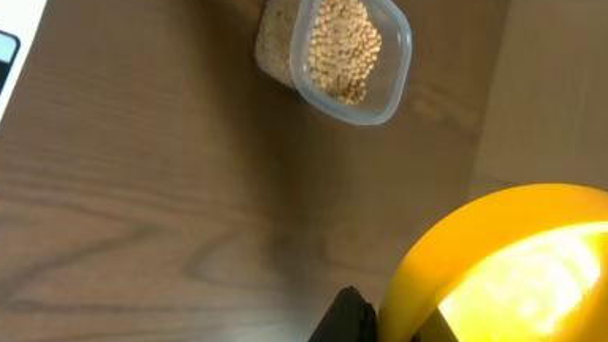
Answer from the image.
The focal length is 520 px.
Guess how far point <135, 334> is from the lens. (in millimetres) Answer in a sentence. The distance from the camera to point <135, 334> is 429 millimetres.
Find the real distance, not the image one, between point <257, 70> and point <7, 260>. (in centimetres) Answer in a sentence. Measured in 3D, the distance from point <257, 70> to point <7, 260> is 22.9 centimetres.
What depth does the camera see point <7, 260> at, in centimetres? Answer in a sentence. The distance between the lens and point <7, 260> is 34.7 centimetres.
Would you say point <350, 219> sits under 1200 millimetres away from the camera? yes
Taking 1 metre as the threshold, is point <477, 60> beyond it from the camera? no
